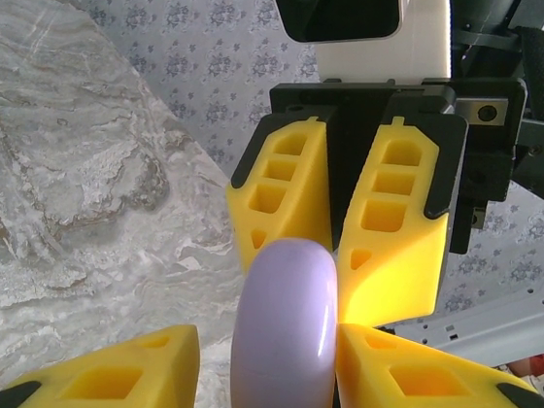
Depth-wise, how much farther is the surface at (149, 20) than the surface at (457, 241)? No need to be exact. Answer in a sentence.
Along the optical axis, the surface at (149, 20) is offset behind the surface at (457, 241) by 55 cm.

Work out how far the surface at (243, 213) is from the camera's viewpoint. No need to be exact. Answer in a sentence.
The camera depth at the surface at (243, 213) is 12 cm.

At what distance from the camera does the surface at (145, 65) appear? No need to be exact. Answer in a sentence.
Looking through the camera, the surface at (145, 65) is about 74 cm away.

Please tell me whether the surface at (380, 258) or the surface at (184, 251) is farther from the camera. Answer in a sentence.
Between the surface at (380, 258) and the surface at (184, 251), the one lying at greater depth is the surface at (184, 251).

